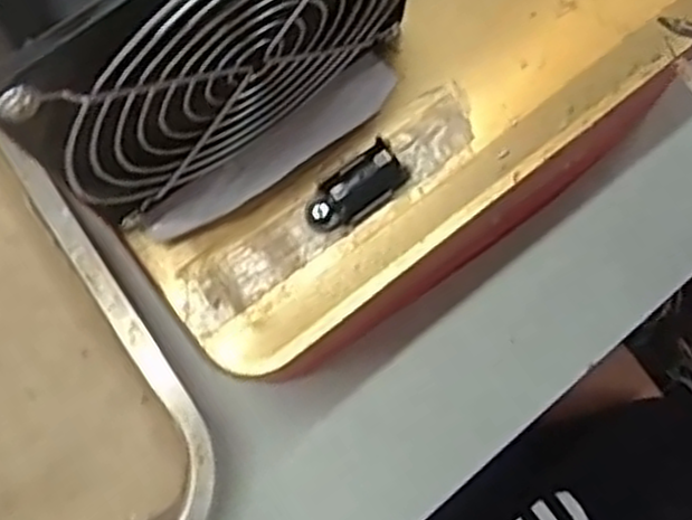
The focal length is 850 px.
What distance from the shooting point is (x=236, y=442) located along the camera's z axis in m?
0.328

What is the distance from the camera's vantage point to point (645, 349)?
2.992 feet

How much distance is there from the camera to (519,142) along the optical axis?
0.284m

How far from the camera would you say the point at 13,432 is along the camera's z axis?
32.9 centimetres

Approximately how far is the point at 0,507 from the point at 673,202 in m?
0.273

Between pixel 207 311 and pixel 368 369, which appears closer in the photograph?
pixel 207 311

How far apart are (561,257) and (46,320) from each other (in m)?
0.203

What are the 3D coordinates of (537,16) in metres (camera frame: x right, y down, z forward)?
(0.068, -0.086, 0.294)

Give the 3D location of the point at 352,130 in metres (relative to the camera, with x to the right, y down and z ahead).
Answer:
(0.002, -0.044, 0.287)

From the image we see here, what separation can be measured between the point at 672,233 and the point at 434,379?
0.349 feet

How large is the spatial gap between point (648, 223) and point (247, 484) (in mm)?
180

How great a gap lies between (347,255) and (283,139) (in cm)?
4.5

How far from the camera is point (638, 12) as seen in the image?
29.3 centimetres

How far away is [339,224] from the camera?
0.279m

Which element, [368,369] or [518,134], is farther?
[368,369]

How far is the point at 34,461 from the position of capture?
328 mm

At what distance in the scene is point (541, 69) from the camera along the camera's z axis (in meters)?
0.289

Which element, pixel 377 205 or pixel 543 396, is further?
pixel 543 396

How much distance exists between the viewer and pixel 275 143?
0.931 ft

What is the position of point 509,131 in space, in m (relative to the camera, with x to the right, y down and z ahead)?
(0.055, -0.044, 0.284)

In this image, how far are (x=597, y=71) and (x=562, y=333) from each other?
0.344 ft
